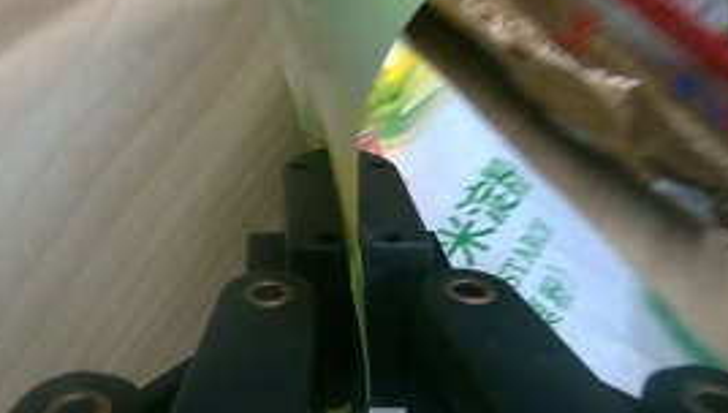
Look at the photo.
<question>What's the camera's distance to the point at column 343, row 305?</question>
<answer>8.5 cm</answer>
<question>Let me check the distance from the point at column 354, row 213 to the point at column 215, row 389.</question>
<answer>4.0 cm</answer>
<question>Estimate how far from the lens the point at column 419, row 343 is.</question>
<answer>7.7 cm</answer>
